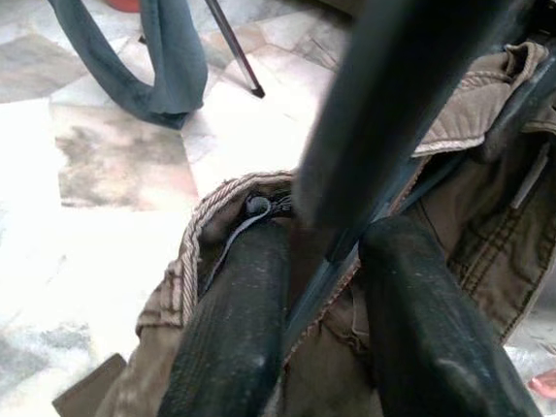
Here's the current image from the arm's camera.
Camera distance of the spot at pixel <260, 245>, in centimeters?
8.0 cm.

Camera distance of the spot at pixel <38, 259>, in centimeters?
86.4 cm.

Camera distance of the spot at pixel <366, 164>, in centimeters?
7.7 cm.

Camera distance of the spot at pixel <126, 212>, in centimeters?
93.3 cm.

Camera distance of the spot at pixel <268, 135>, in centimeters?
109.2 cm.

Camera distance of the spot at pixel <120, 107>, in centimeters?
106.1 cm.

